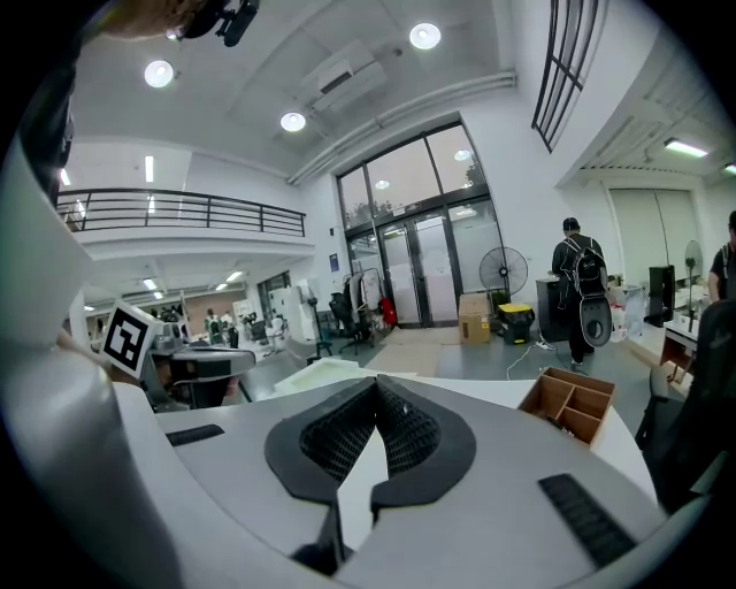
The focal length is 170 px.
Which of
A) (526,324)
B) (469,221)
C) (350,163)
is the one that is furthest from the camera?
(350,163)

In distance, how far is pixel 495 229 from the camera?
9.202 ft

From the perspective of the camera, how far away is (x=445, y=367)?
2.01 m

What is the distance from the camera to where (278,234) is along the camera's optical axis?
3767 mm

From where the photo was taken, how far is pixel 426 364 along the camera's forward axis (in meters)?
2.19

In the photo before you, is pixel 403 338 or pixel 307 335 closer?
pixel 403 338

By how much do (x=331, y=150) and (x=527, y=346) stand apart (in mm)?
5591

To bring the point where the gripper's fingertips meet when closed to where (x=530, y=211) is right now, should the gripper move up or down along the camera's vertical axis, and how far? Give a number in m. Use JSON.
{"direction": "up", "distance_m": 1.441}

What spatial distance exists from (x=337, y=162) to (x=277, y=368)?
5.14m

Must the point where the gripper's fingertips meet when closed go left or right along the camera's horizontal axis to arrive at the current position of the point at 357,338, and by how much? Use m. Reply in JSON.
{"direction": "left", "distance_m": 0.380}

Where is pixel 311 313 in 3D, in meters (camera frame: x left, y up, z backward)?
(1.735, -0.547, -4.474)

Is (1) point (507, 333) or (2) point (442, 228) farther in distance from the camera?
(2) point (442, 228)

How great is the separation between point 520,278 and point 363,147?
4422 millimetres

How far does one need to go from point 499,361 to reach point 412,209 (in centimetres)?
321.7

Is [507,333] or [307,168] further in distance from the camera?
[307,168]

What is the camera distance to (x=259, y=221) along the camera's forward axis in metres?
3.66

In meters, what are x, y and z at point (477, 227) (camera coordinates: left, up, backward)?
(-1.957, 1.268, -2.961)

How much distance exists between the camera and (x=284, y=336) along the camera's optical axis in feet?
17.84

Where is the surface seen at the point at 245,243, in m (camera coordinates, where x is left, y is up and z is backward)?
(2.794, 1.066, -3.147)

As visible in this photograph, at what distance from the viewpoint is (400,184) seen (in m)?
3.63

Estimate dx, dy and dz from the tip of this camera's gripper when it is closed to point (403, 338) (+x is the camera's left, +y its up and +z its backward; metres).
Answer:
(-0.534, -0.839, -3.201)

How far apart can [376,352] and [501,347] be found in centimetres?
195.1

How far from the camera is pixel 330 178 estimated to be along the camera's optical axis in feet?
13.94

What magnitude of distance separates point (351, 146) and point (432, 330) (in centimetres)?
481.7

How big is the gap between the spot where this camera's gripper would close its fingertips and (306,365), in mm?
1544

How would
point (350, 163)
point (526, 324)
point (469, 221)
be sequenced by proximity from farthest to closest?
1. point (350, 163)
2. point (469, 221)
3. point (526, 324)

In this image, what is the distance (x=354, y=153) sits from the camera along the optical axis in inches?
145.20
